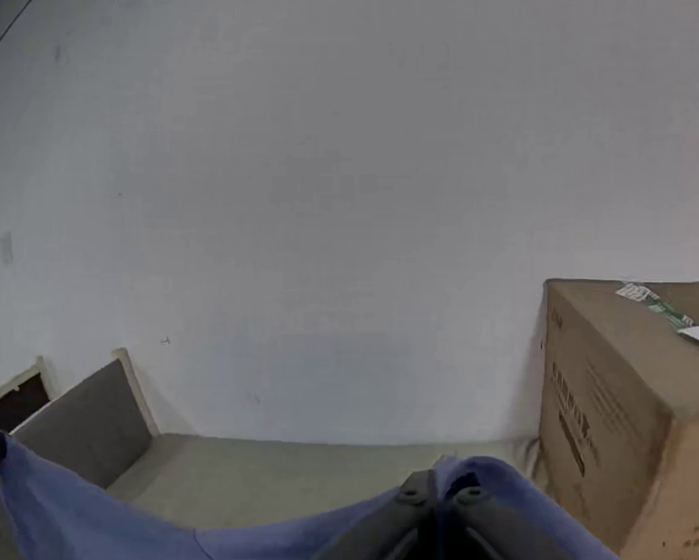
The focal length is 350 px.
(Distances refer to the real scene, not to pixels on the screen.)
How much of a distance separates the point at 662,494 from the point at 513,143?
78.9cm

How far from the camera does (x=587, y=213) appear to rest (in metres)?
0.726

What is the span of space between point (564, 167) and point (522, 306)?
1.252 ft

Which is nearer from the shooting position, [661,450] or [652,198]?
[661,450]

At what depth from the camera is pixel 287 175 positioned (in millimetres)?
924

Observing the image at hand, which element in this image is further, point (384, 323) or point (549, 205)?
point (384, 323)

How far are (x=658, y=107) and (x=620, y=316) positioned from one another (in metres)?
0.613

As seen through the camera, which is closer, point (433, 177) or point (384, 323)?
point (433, 177)

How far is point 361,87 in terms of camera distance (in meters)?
0.821

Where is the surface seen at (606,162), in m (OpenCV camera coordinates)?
(0.617, -0.325, 0.681)

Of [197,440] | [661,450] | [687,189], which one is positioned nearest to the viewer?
[661,450]

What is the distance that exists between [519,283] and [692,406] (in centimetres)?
60.4

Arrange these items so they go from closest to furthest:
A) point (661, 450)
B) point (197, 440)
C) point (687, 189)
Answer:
point (661, 450)
point (687, 189)
point (197, 440)

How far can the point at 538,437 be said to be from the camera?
87.3 cm

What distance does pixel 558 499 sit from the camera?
0.616 meters

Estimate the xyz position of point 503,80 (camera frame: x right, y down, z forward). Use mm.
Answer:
(342, -507, 718)

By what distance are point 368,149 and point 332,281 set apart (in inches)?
14.07

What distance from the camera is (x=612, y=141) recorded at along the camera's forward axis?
0.663 metres

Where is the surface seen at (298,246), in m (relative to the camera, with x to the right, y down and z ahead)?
(-0.140, -0.093, 0.957)

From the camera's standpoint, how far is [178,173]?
1018 mm

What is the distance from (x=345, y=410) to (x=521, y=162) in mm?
863

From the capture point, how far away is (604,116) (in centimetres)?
65.5

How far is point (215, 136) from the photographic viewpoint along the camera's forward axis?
958mm
